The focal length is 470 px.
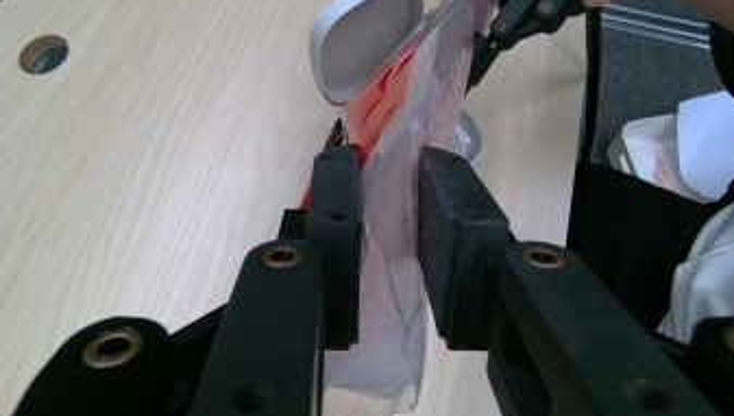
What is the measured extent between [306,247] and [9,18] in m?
0.570

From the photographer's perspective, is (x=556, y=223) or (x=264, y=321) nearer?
(x=264, y=321)

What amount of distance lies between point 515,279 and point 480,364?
29.8cm

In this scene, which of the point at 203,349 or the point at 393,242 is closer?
the point at 203,349

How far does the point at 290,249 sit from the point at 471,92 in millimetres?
385

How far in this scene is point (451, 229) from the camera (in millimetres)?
84

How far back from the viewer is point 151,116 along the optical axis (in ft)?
1.399

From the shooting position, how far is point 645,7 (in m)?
1.251

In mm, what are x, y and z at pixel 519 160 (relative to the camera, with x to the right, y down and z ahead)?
(130, -41, 406)

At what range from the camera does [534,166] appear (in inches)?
15.89

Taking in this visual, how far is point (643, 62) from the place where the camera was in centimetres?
119.3

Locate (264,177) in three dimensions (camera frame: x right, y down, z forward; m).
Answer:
(-0.088, -0.026, 0.403)

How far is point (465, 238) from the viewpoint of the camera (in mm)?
83

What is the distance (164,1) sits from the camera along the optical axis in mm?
477

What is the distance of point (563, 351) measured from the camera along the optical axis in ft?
0.192

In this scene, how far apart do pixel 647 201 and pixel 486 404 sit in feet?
0.933

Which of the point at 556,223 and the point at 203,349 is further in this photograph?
the point at 556,223
